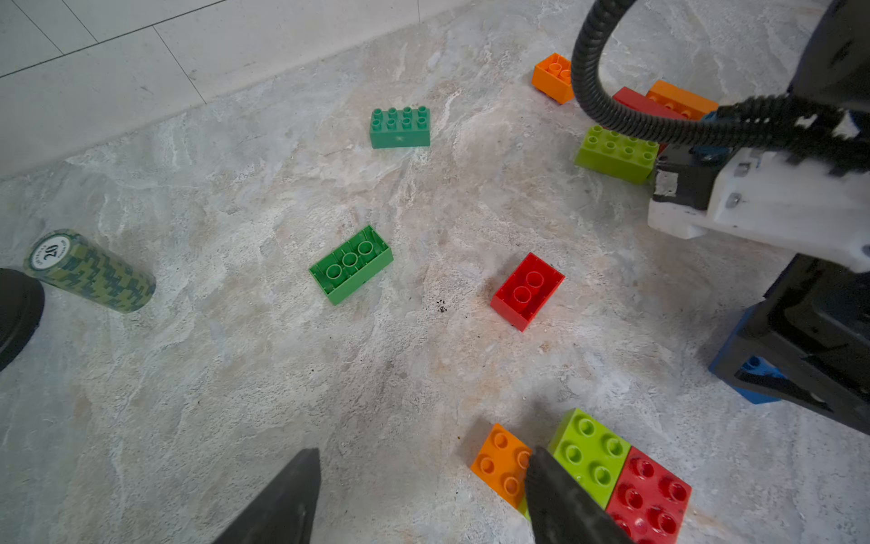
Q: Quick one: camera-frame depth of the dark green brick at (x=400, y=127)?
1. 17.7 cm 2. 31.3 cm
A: 2. 31.3 cm
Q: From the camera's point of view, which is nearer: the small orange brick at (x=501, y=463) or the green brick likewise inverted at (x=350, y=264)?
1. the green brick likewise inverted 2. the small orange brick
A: 2. the small orange brick
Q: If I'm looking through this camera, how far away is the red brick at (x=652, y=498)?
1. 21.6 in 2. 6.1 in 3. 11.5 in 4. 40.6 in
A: 2. 6.1 in
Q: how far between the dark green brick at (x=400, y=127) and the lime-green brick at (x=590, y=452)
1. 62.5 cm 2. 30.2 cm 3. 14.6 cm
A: 2. 30.2 cm
